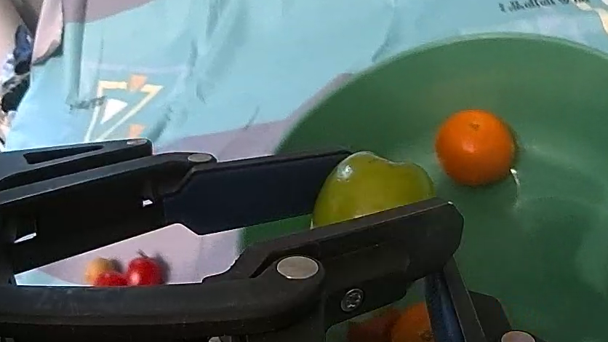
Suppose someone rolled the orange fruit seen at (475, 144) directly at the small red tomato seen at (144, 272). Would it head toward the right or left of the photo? Left
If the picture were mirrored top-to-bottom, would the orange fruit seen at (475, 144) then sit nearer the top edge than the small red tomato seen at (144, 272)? No
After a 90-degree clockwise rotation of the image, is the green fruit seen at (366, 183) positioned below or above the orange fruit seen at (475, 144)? Above
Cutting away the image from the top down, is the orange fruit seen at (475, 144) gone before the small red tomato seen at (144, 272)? Yes
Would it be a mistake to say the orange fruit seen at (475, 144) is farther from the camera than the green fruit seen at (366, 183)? No
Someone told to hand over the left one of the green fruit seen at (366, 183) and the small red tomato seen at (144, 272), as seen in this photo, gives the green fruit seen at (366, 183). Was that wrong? Yes
